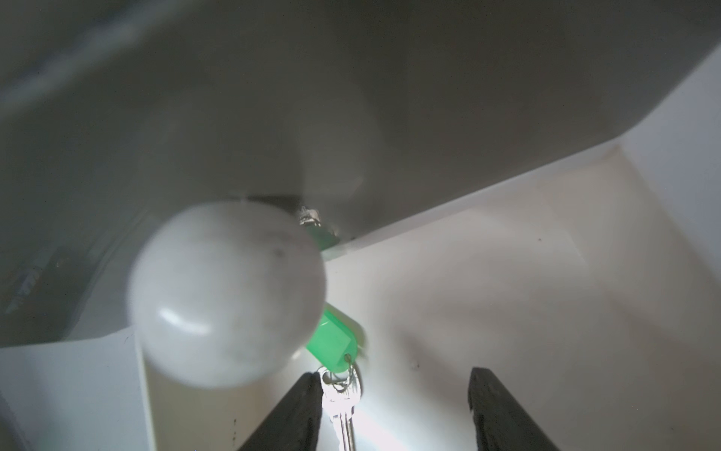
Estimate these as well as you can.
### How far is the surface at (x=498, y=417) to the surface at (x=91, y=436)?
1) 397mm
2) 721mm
1) 397mm

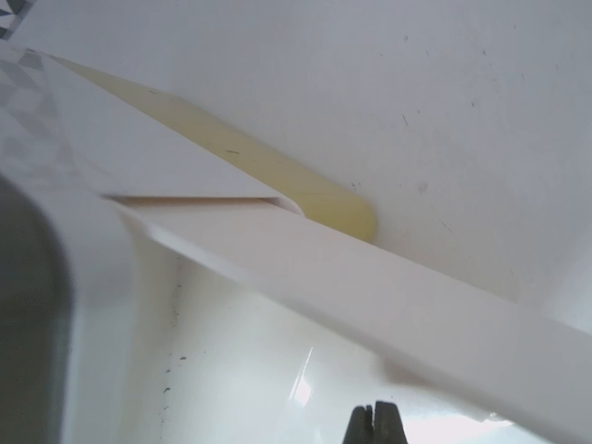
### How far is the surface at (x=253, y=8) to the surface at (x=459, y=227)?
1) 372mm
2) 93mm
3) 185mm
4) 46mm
3) 185mm

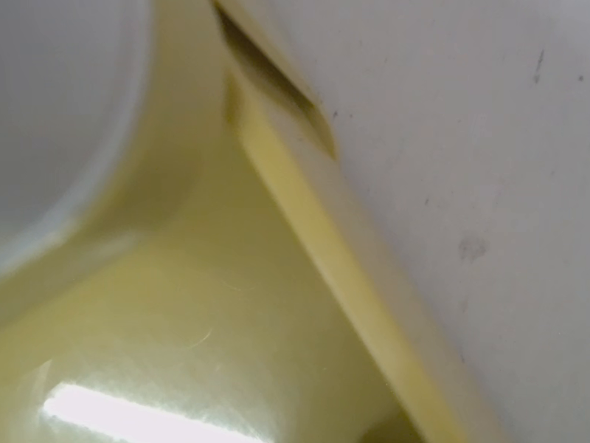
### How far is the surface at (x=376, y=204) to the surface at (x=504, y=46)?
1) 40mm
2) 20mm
1) 40mm

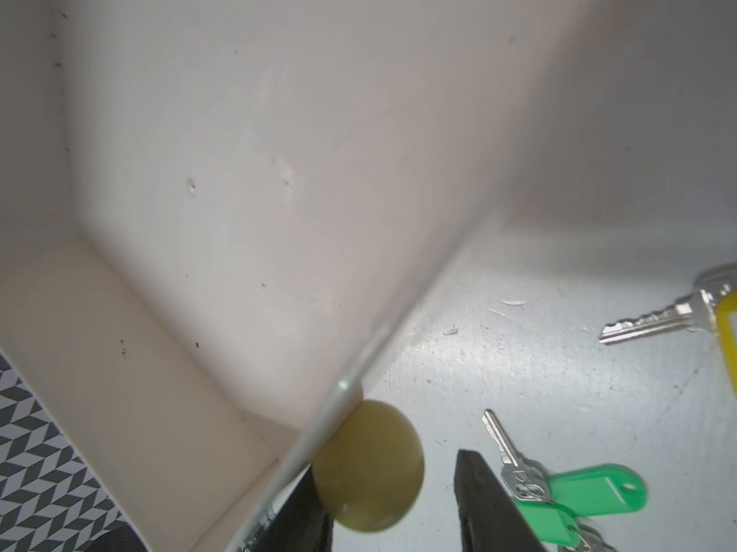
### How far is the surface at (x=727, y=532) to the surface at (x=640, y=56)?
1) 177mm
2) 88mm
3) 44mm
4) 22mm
1) 177mm

